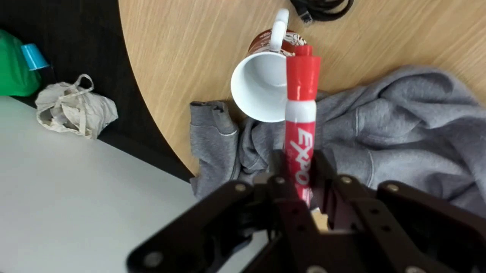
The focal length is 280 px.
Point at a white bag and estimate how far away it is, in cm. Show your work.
Pixel: (77, 107)
Opposite edges: (52, 130), (92, 92)
Size in the image = √((92 - 52)² + (130 - 92)²) = 55 px
Actual size ≈ 30.1 cm
Depth = focal length × actual size / size in the image = 280 × 30.1 / 55 = 153.2 cm
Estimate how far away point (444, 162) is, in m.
0.357
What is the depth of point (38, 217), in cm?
121.4
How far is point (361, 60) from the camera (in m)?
0.369
